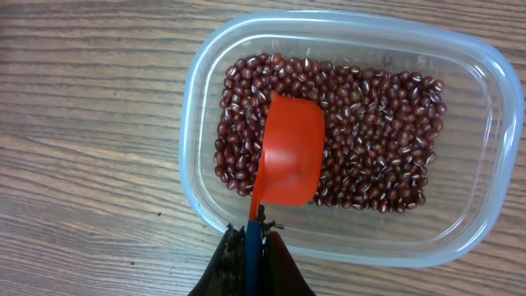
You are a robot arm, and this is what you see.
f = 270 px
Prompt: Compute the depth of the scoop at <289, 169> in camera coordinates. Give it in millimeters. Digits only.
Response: 126

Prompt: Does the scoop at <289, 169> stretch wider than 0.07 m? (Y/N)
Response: N

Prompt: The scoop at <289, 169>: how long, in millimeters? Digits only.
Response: 56

